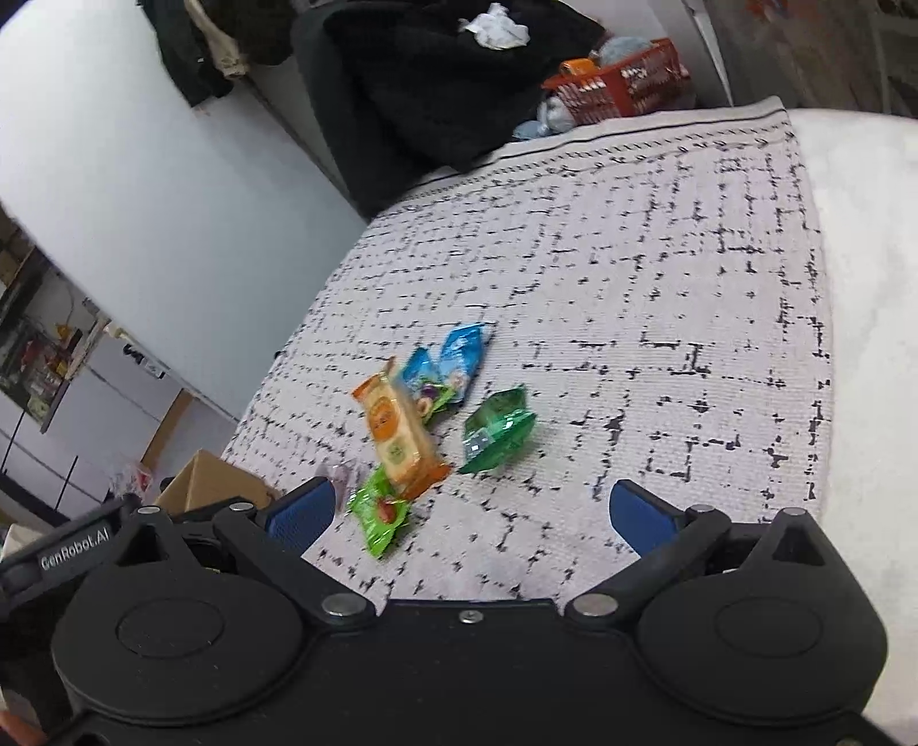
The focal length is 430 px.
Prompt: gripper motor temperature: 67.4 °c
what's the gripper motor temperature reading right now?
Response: the gripper motor is reading 67.4 °c.

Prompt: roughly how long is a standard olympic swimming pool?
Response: an olympic swimming pool is 50 metres long.

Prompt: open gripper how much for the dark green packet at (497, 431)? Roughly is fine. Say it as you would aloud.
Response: Three centimetres.

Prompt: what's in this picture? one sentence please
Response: a black gripper with blue pads is facing a pale, dark-flecked woven cloth with a few colourful wrapped snacks or sweets on it.

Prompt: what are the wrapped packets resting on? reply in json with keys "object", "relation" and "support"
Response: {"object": "wrapped packets", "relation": "on", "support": "pale woven cloth with dark flecks"}

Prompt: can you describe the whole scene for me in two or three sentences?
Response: the view is tilted and looks over a black gripper at a pale cloth with dark broken lines, where several small packets in orange, blue and green are grouped together. behind the cloth there's some dark fabric with a crumpled white piece on it and a red plastic basket full of odds and ends. off to the left there's a plain pale panel, a cardboard box and a cluttered area further back.

